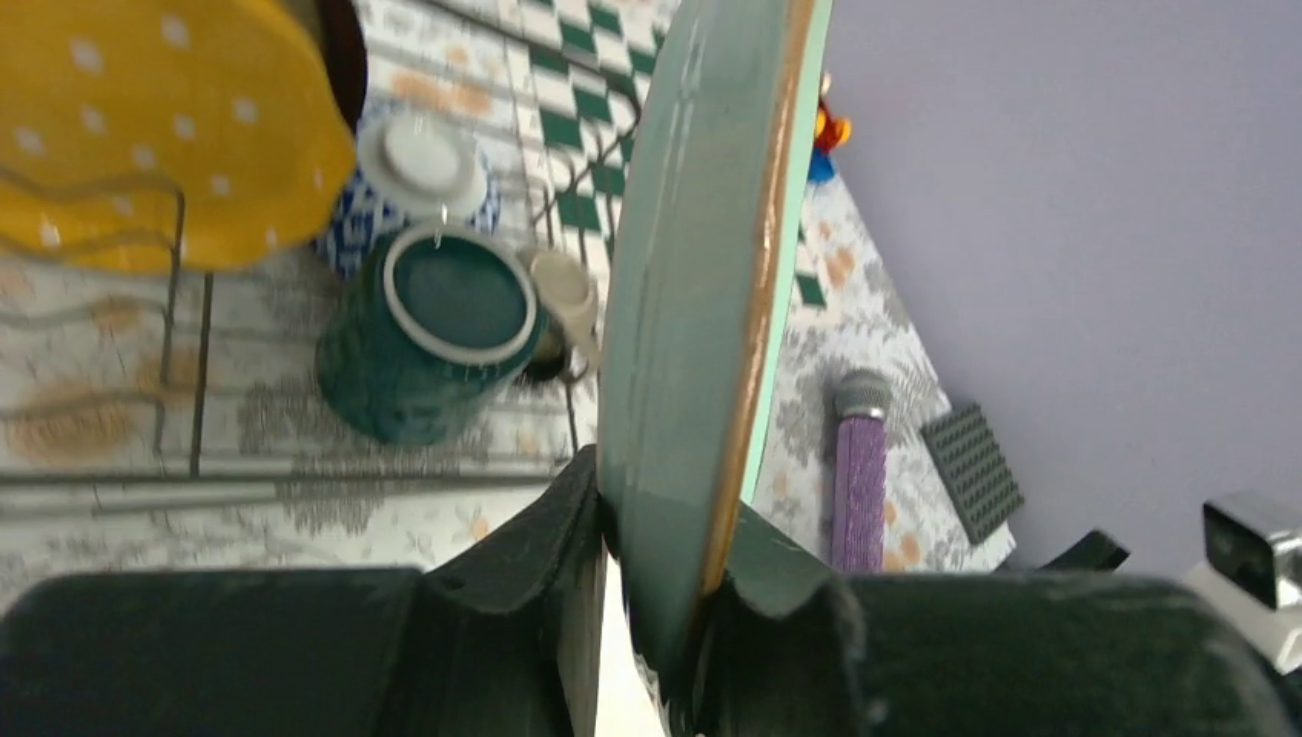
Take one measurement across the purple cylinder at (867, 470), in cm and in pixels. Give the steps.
Real size ≈ 4.1 cm
Opposite edges: (835, 469), (885, 472)
Size in the image = √((885 − 835)² + (472 − 469)²) = 50 px
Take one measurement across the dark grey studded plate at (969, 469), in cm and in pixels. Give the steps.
Real size ≈ 13.0 cm
Opposite edges: (948, 414), (999, 527)
Size in the image = √((999 − 948)² + (527 − 414)²) = 124 px
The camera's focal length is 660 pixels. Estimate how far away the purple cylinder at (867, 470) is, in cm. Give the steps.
Distance from the camera = focal length × real size ÷ size in the image = 660 × 4.1 ÷ 50 = 54.1 cm
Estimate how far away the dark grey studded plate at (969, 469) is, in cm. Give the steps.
Distance from the camera = focal length × real size ÷ size in the image = 660 × 13.0 ÷ 124 = 69.2 cm
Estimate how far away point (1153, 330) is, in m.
0.62
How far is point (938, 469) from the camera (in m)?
0.67
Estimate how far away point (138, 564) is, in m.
0.28
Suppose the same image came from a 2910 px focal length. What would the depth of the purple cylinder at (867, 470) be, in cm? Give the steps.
Distance from the camera = focal length × real size ÷ size in the image = 2910 × 4.1 ÷ 50 = 238.6 cm
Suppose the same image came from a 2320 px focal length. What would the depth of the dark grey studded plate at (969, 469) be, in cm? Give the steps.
Distance from the camera = focal length × real size ÷ size in the image = 2320 × 13.0 ÷ 124 = 243.2 cm
